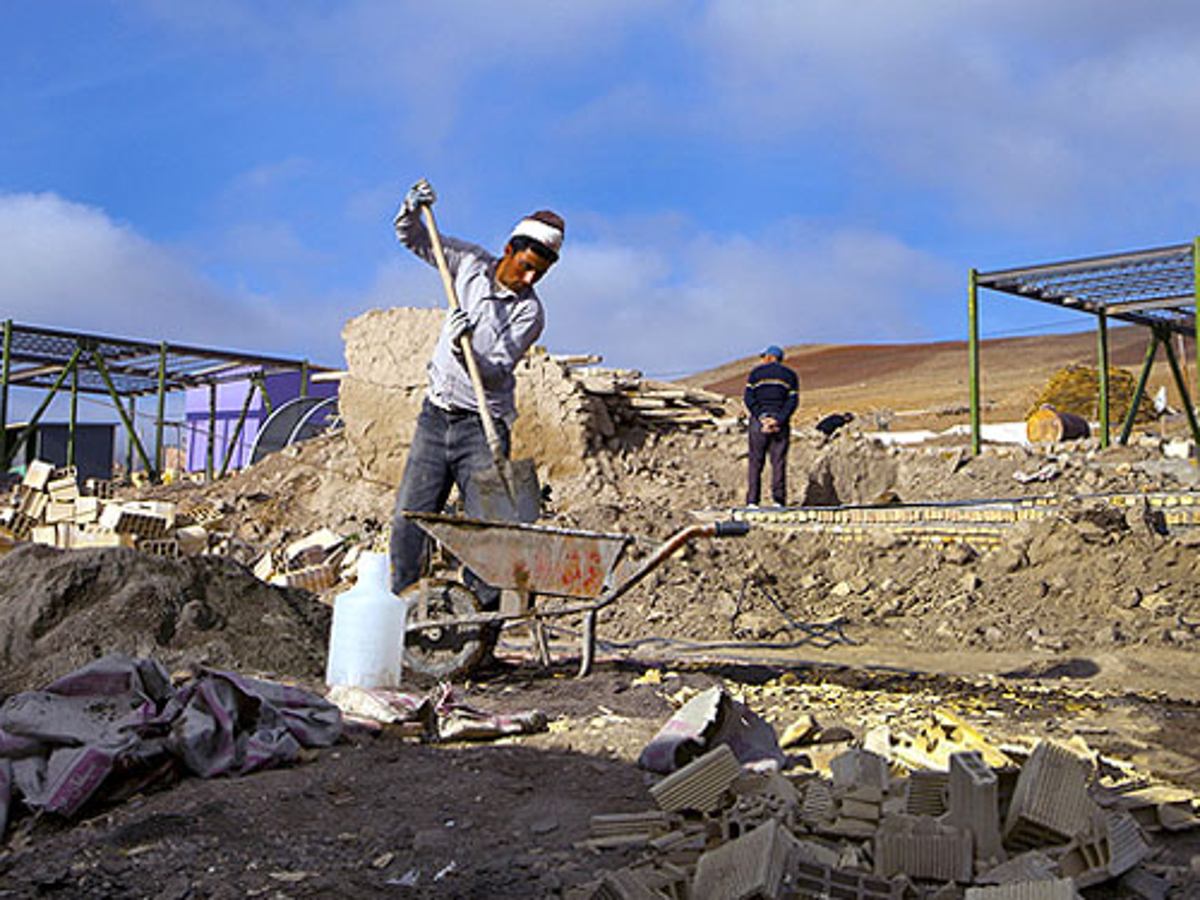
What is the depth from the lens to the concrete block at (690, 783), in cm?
252.9
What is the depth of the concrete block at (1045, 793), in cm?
238.5
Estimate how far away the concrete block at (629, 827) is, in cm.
243.0
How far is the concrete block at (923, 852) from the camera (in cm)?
220.7
